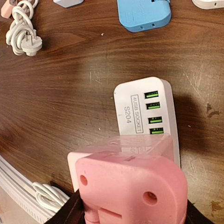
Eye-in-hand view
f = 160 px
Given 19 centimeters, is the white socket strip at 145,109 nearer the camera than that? yes
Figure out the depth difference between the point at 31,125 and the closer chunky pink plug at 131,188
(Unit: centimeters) 20.9 centimeters
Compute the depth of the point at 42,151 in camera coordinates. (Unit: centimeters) 25.6 centimeters
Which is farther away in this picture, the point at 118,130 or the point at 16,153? the point at 16,153
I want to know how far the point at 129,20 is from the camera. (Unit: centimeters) 14.9 centimeters
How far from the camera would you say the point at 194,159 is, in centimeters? 14.3 centimeters
